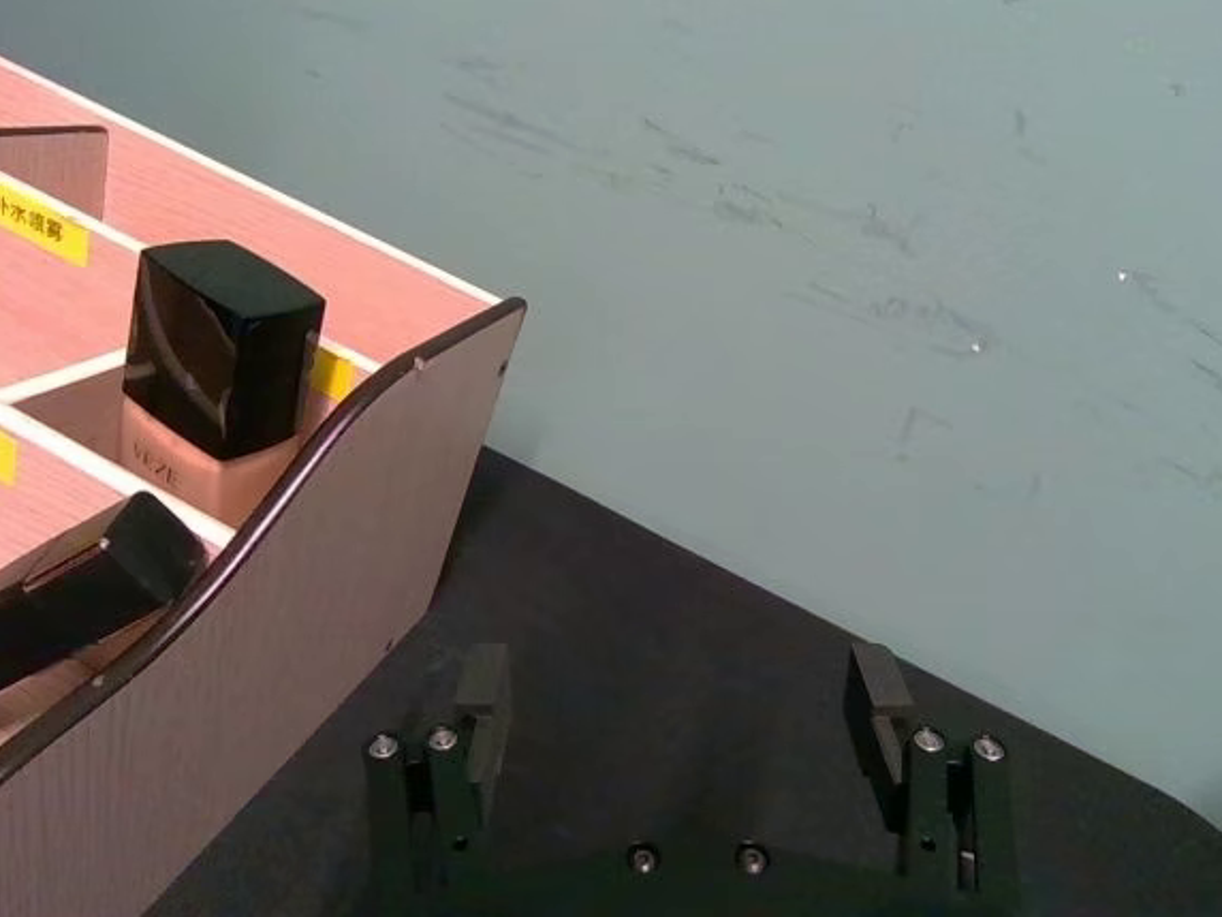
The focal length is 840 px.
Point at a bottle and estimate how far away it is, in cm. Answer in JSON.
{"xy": [225, 328], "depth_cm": 18.8}
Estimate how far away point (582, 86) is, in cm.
38.0
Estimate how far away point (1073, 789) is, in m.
0.368
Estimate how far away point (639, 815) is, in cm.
28.8
